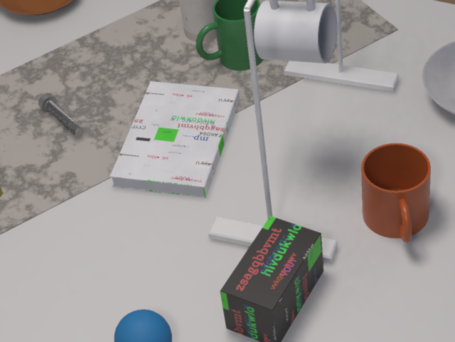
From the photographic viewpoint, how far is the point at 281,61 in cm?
168.6

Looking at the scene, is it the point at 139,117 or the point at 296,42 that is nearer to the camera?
the point at 296,42

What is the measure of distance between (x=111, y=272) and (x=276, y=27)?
36.9 cm

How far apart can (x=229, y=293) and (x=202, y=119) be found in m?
0.35

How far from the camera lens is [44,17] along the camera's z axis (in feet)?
5.97

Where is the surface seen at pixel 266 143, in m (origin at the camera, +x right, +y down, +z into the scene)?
(0.054, -0.037, 1.574)

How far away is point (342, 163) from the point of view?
1.53 meters

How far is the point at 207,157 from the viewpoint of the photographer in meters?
1.53

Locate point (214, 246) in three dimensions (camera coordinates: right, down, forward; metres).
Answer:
(-0.017, 0.094, 1.456)

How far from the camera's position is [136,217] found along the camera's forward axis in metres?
1.50

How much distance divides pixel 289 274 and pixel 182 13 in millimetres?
548

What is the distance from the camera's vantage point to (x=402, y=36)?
5.579 ft

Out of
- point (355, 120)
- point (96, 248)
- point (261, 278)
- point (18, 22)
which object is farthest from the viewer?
point (18, 22)

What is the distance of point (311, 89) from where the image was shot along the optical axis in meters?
1.64

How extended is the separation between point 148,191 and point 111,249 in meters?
0.10

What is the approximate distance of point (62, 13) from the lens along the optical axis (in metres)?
1.82

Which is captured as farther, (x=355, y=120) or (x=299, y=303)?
(x=355, y=120)
